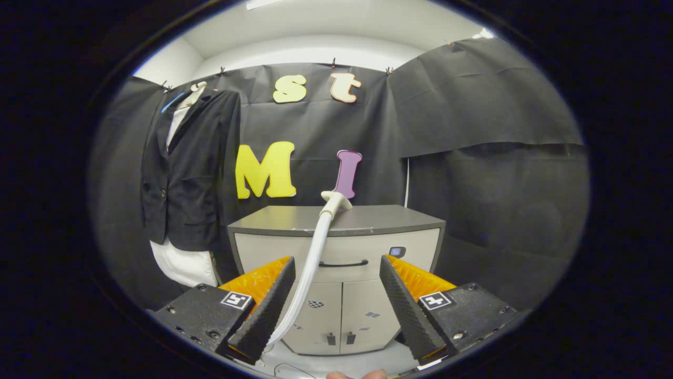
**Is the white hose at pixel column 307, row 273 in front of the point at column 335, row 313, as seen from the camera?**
Yes.

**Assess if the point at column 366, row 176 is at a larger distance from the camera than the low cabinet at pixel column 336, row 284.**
Yes.

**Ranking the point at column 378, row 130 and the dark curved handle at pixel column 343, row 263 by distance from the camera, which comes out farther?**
The point at column 378, row 130, by depth.

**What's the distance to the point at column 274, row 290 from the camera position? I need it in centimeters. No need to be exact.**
Looks like 8 centimeters.

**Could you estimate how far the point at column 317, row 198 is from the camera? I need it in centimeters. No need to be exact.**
Roughly 91 centimeters from the viewpoint.

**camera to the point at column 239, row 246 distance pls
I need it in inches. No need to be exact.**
About 13 inches from the camera.

